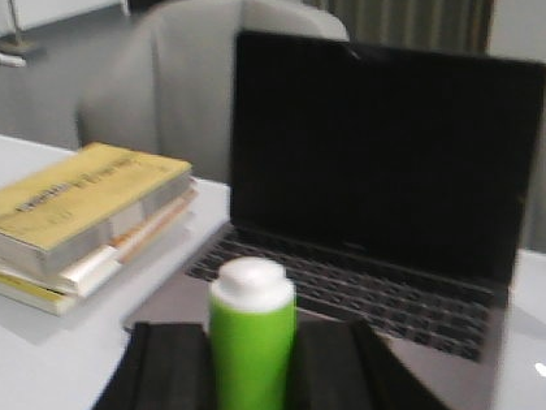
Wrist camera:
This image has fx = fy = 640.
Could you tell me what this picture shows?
An open laptop with a dark screen sits on a white table beside a small stack of books, with a white-topped object between dark gripper fingers in the foreground.

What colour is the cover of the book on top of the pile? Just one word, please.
Yellow

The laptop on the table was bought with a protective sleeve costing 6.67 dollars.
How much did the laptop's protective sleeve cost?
6.67 dollars

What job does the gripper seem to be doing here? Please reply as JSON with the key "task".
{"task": "grasping or holding an upright object at a table"}

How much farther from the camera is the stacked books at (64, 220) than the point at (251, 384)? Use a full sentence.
Compared with the point at (251, 384), the stacked books at (64, 220) are farther from the lens by 47.6 centimetres.

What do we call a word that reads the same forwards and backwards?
It is called a palindrome.

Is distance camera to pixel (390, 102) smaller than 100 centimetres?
yes

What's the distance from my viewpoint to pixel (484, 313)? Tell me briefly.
The range from the camera to pixel (484, 313) is 57.2 centimetres.

